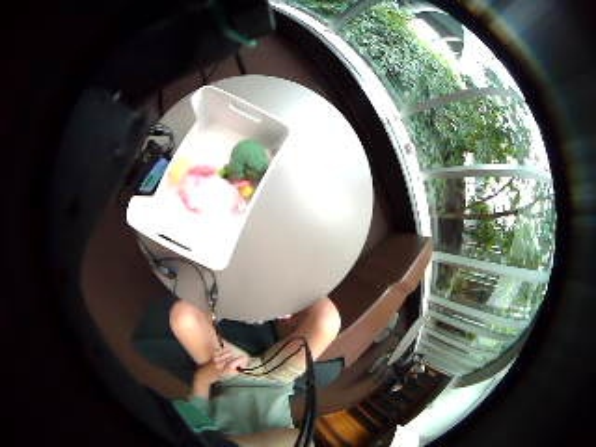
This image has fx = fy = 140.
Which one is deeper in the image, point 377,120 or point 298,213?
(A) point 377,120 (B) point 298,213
(A) point 377,120
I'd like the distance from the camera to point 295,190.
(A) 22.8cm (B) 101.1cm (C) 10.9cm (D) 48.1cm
(D) 48.1cm
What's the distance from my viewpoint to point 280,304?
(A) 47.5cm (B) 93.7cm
(A) 47.5cm
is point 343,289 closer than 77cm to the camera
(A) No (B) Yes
(A) No
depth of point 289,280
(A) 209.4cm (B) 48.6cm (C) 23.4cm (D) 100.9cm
(B) 48.6cm
